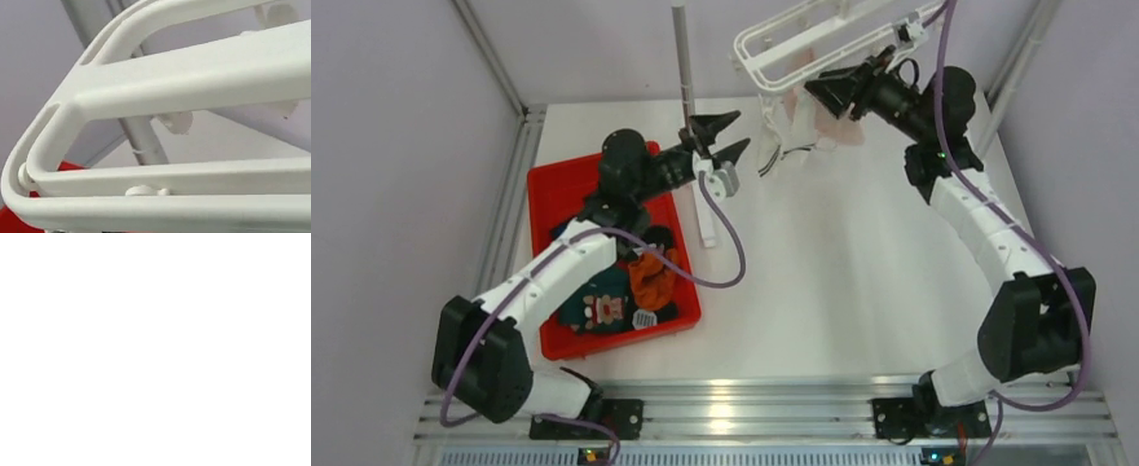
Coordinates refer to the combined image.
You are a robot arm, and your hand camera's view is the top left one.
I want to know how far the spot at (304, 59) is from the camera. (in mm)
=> 137 mm
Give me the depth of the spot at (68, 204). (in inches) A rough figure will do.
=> 6 in
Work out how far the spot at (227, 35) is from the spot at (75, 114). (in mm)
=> 528 mm
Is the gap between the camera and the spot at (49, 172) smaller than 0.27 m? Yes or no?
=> yes
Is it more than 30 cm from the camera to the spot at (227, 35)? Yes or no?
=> yes
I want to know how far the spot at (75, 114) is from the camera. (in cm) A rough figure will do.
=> 19 cm
